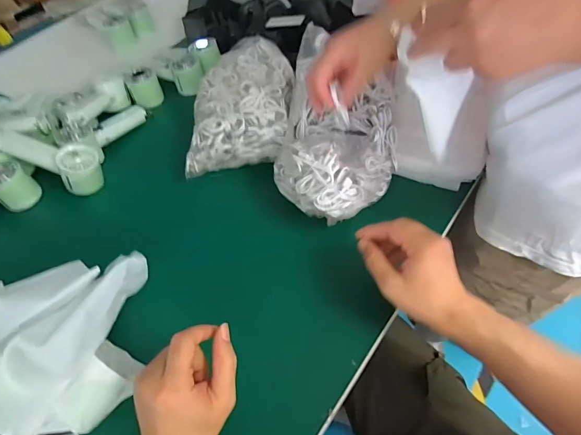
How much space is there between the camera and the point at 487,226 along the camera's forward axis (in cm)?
51.3

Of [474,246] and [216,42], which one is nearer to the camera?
[474,246]

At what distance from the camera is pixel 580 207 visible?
42.8 centimetres

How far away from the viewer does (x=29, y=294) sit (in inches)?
15.72

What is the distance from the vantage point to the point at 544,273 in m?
0.51

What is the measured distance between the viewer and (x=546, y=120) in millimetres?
419

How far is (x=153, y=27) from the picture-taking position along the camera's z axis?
39.06 inches

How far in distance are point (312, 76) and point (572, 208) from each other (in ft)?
1.15

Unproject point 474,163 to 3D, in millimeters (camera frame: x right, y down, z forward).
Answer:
(297, -86, 601)

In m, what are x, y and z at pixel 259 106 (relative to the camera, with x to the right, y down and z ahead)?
(-0.050, -0.179, 0.600)

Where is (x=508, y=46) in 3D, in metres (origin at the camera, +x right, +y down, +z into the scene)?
(0.178, -0.140, 0.307)

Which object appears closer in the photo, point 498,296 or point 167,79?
point 498,296

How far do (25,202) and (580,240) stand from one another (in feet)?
2.71

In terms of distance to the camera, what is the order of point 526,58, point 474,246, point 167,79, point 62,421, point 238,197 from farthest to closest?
1. point 167,79
2. point 238,197
3. point 474,246
4. point 62,421
5. point 526,58

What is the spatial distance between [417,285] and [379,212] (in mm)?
226

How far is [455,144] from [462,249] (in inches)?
7.12

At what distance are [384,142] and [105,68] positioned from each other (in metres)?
0.72

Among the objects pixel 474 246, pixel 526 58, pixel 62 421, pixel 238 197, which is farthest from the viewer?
pixel 238 197

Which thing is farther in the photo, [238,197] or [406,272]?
[238,197]

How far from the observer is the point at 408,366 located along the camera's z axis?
20.42 inches

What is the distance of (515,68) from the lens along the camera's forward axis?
12.49 inches

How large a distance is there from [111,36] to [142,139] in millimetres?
381

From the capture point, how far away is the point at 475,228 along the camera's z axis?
546 millimetres
